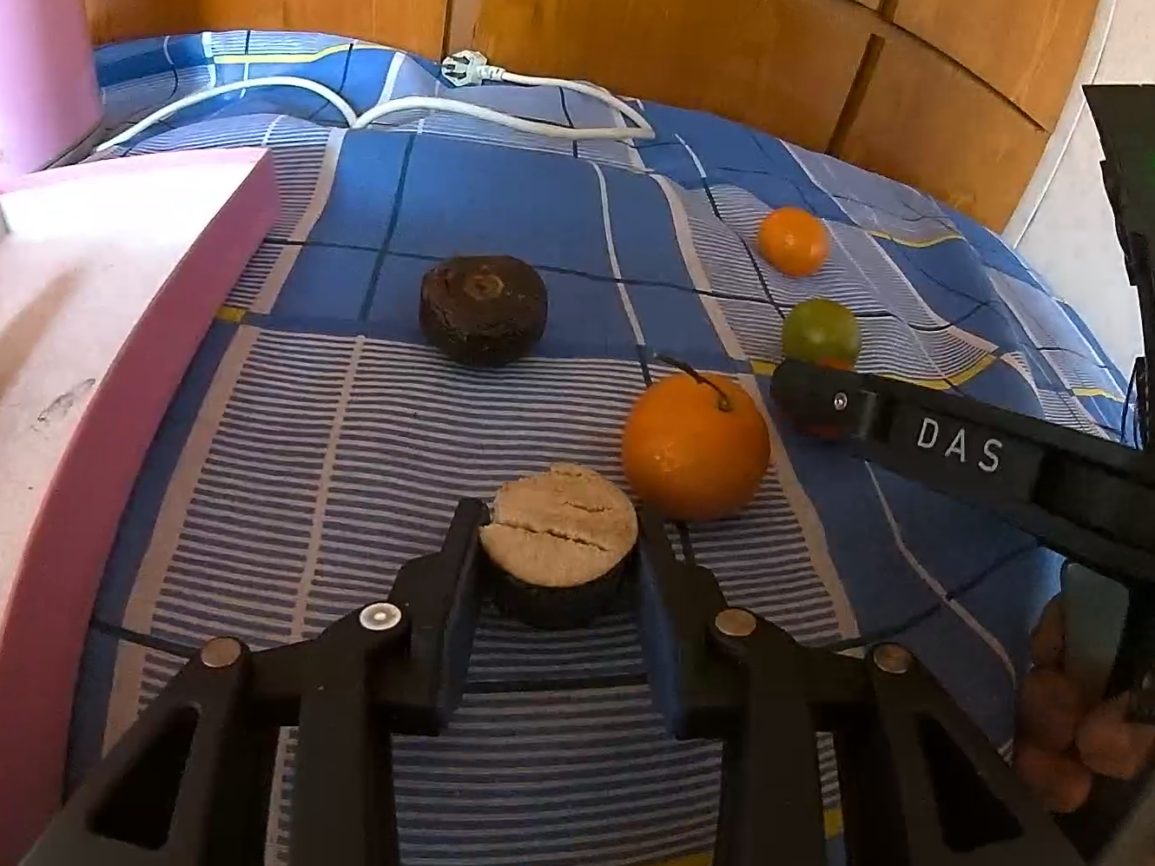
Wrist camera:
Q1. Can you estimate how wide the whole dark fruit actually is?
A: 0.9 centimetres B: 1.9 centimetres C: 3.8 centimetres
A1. C

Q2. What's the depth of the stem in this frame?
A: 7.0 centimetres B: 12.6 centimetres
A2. B

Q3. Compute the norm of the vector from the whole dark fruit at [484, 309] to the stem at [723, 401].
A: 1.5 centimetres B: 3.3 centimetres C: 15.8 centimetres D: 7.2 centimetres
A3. D

